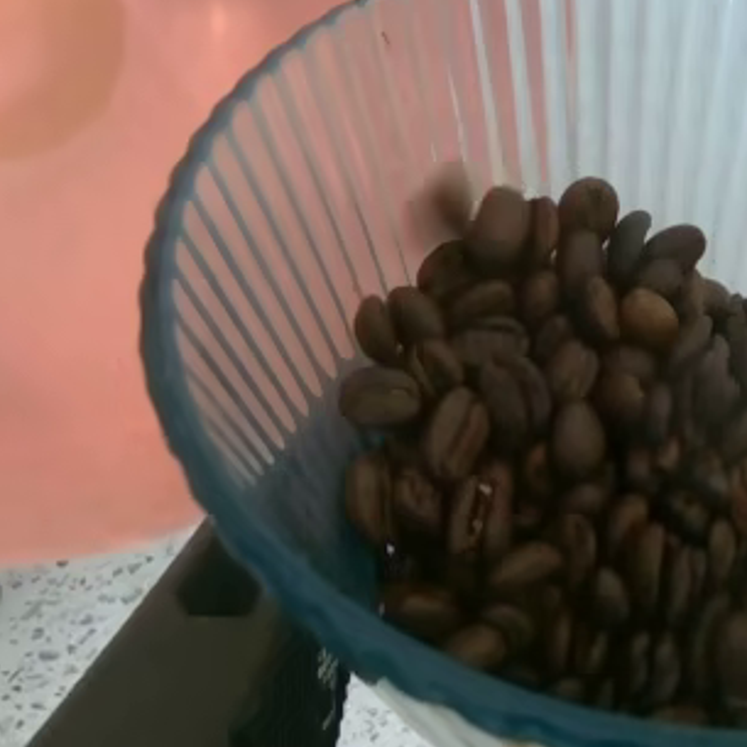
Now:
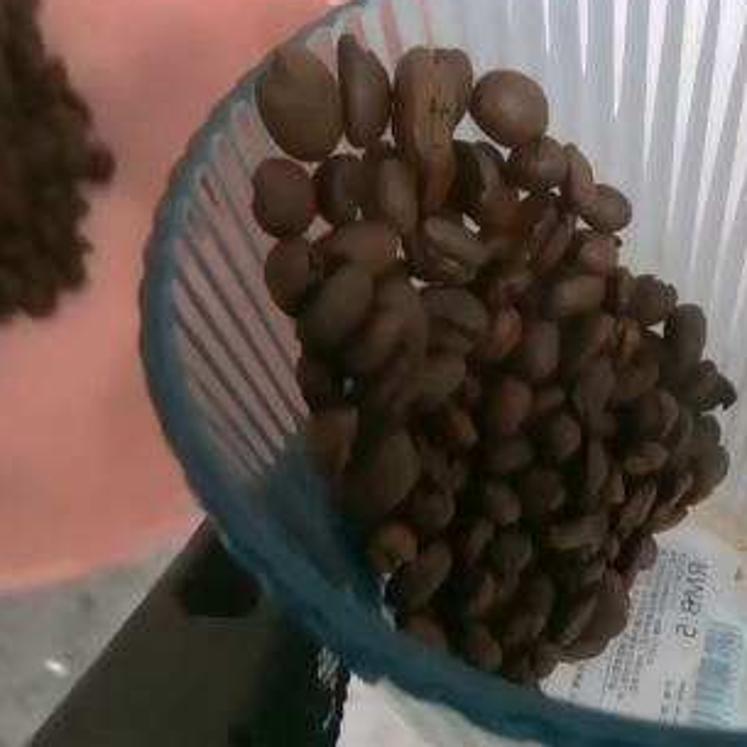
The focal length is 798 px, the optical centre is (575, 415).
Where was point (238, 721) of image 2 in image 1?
on the gripper
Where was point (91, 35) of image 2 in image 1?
out of view
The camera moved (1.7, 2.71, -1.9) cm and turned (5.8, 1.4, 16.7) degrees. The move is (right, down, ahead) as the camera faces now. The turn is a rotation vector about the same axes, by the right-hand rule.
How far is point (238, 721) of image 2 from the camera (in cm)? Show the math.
Match in image 1: it moves with the camera, so can't triangulate
Depth by eye ~ 6.9 cm
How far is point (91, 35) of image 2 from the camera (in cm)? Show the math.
Match in image 1: out of view, so can't triangulate
Depth by eye ~ 17.1 cm
